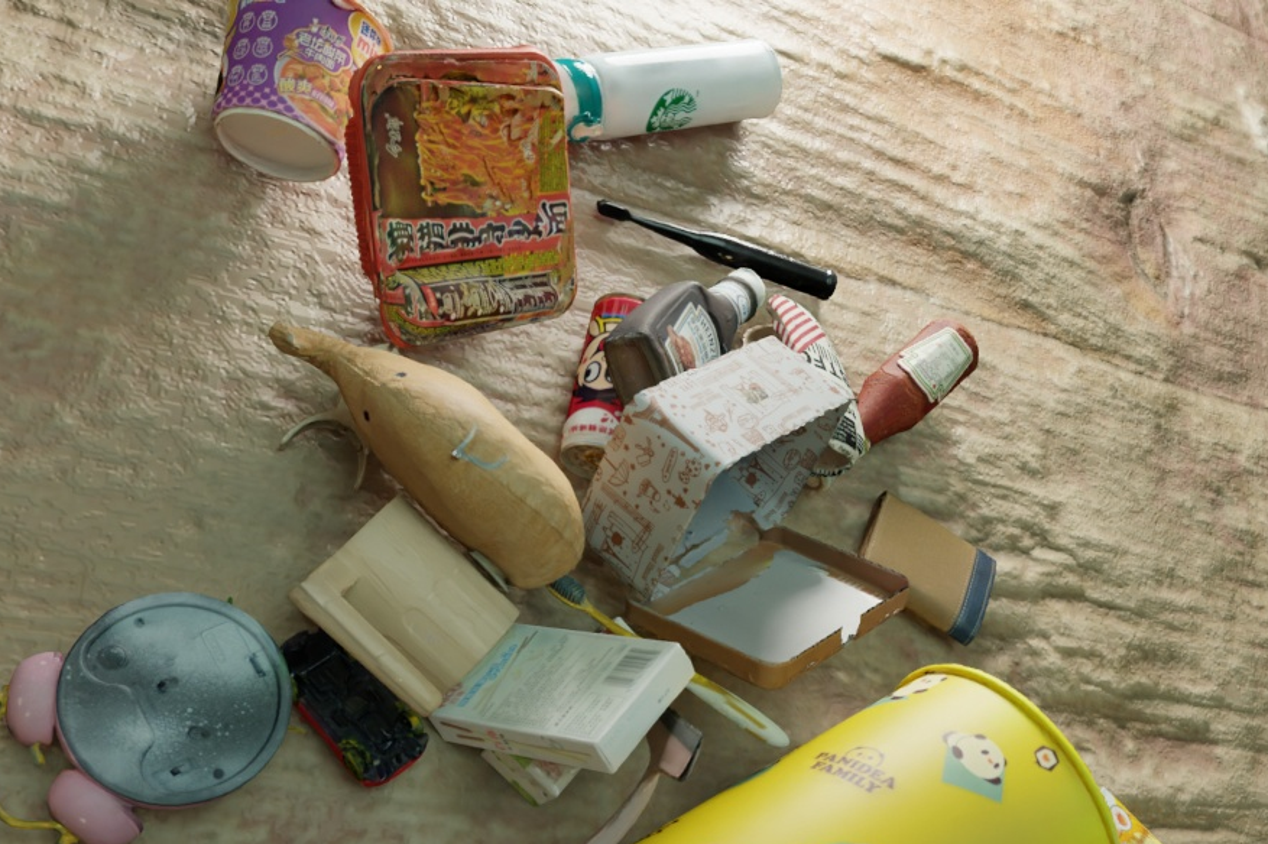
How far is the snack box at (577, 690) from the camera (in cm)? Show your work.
Edges: (430, 718), (692, 668)
True size across the view: about 16.1 cm
Size in pixels = sqrt((692 - 430)^2 + (718 - 668)^2) = 267 px
Focal length: about 1330 px
Distance = focal length * true size / size in pixels = 1330 * 16.1 / 267 = 80.2 cm
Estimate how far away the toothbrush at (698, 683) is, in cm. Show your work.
Edges: (555, 581), (787, 747)
True size across the view: about 18.4 cm
Size in pixels = sqrt((787 - 555)^2 + (747 - 581)^2) = 285 px
Distance = focal length * true size / size in pixels = 1330 * 18.4 / 285 = 85.9 cm
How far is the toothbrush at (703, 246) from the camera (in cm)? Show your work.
Edges: (595, 204), (835, 289)
True size across the view: about 20.7 cm
Size in pixels = sqrt((835 - 595)^2 + (289 - 204)^2) = 255 px
Distance = focal length * true size / size in pixels = 1330 * 20.7 / 255 = 108.0 cm
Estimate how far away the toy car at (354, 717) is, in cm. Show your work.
Edges: (288, 638), (406, 769)
True size across the view: about 10.5 cm
Size in pixels = sqrt((406 - 288)^2 + (769 - 638)^2) = 176 px
Distance = focal length * true size / size in pixels = 1330 * 10.5 / 176 = 79.3 cm
